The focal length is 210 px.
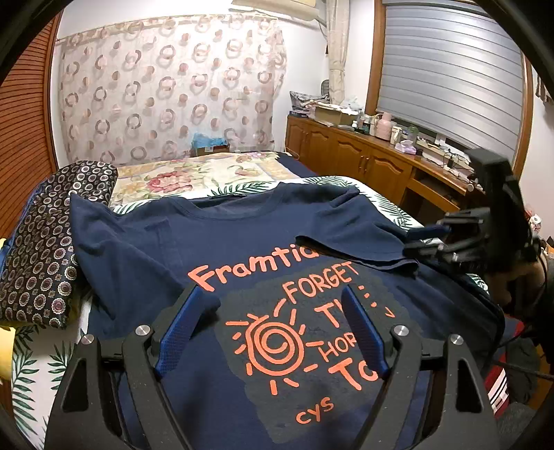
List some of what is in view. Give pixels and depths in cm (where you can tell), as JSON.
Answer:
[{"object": "dark patterned pillow", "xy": [44, 242]}, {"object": "wooden cabinet", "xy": [374, 165], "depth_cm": 133.5}, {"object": "navy T-shirt", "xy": [242, 242], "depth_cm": 26.6}]

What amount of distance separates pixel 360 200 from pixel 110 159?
2.09 m

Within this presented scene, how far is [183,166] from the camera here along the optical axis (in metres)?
1.15

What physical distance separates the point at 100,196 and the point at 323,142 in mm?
1816

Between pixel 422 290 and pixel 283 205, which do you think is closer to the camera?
pixel 422 290

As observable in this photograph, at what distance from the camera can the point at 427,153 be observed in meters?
1.25

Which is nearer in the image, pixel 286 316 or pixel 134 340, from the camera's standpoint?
pixel 134 340

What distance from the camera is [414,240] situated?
9.11 inches

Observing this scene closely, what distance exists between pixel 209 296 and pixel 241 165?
1129mm

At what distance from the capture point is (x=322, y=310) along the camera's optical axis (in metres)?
0.20

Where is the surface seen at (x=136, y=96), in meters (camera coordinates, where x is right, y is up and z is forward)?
(-1.168, 1.184, 1.291)

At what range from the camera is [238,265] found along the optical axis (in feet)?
0.77

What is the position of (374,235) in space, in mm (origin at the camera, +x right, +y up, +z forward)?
(149, -3, 287)

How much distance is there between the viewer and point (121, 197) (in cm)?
82.8

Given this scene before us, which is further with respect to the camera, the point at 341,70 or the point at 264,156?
the point at 341,70

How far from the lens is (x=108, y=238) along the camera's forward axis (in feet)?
0.66

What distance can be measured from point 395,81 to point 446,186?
43.74 inches

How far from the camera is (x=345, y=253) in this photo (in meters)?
0.27
